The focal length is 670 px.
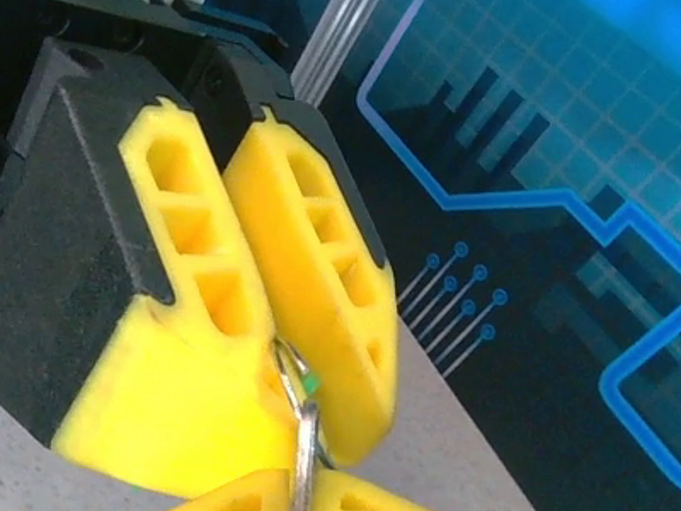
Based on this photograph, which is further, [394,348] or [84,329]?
[394,348]

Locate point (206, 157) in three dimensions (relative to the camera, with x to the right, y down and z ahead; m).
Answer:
(-0.022, -0.016, 0.109)

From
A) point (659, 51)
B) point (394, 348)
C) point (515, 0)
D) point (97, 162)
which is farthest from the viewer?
point (515, 0)

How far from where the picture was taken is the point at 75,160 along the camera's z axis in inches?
3.63

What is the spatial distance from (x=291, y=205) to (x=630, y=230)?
1.988 feet

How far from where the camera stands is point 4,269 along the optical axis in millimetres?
104

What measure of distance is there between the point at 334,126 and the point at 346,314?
0.845m

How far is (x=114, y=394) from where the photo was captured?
0.304 ft

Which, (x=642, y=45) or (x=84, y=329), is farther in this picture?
(x=642, y=45)

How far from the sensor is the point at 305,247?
121mm

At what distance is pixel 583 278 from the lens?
69.2 centimetres

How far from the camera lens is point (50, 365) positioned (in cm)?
9.9

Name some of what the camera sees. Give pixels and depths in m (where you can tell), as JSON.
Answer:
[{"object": "key", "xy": [302, 448], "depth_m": 0.081}, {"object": "green tag", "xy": [314, 384], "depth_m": 0.105}, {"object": "keyring", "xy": [281, 358]}]

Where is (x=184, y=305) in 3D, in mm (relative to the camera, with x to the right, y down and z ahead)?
(-22, 7, 91)

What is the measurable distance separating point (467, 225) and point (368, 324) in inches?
26.73

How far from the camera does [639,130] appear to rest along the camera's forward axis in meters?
0.654

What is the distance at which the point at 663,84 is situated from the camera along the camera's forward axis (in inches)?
25.14

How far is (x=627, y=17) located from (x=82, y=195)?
2.248 feet
